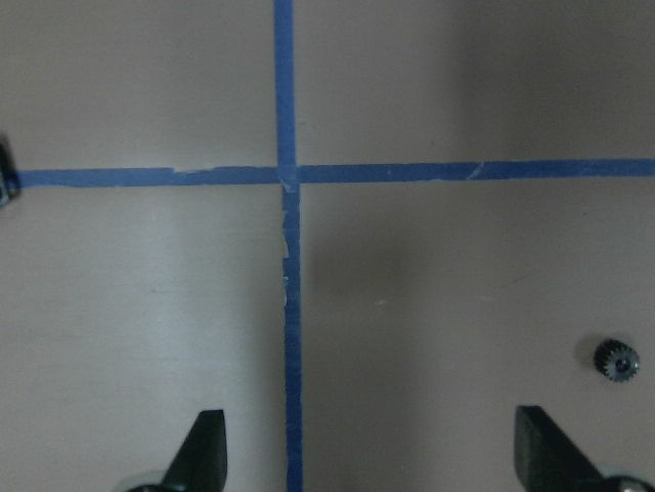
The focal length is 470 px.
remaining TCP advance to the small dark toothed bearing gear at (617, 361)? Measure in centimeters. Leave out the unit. 11
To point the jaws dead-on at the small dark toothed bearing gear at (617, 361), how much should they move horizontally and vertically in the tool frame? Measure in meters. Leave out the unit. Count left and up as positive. (-0.15, -0.02)
